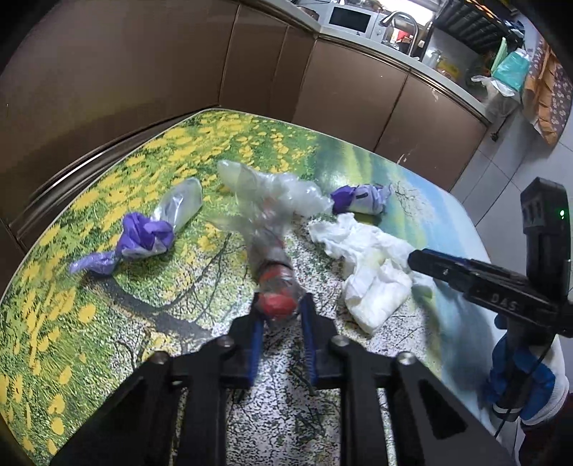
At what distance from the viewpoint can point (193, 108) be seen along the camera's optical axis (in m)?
0.43

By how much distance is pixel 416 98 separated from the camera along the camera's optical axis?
69.0cm

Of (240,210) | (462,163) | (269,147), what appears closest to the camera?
(240,210)

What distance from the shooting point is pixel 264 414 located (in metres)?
0.09

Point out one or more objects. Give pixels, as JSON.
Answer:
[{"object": "clear plastic wrapper", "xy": [267, 229]}]

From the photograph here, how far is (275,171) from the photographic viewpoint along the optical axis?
25.1 cm

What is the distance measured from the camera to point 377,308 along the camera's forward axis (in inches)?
5.56

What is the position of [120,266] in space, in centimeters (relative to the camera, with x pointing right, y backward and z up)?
(-12.0, -12.8, -1.9)

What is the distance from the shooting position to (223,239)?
168 millimetres

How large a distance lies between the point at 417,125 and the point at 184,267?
1.08 metres

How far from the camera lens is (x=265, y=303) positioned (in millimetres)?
104

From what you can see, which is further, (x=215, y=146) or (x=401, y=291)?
(x=215, y=146)

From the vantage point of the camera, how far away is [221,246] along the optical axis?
0.16 m

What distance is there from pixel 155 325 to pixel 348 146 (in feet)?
1.30

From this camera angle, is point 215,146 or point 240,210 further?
point 215,146

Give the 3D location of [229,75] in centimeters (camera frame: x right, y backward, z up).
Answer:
(-14.8, -45.7, 44.6)

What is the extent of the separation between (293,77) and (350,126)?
0.36 m

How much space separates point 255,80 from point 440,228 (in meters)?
0.67
